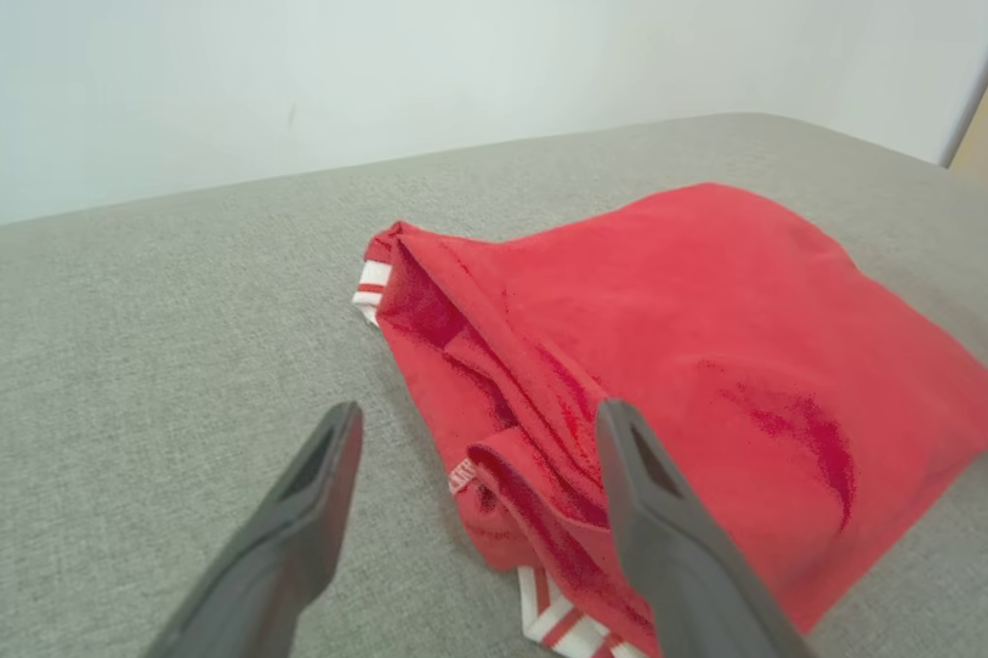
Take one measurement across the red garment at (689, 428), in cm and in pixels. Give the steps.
Actual size ≈ 15.4 cm
Opposite edges: (510, 241), (845, 590)
Apparent size = √((845 − 510)² + (590 − 241)²) = 484 px
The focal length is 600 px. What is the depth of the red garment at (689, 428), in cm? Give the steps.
Depth = focal length × actual size ÷ apparent size = 600 × 15.4 ÷ 484 = 19.1 cm
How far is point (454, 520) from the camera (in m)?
0.179
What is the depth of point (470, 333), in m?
0.186
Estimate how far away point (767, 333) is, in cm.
19.6
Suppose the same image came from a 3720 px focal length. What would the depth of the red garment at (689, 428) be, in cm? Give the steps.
Depth = focal length × actual size ÷ apparent size = 3720 × 15.4 ÷ 484 = 118.4 cm
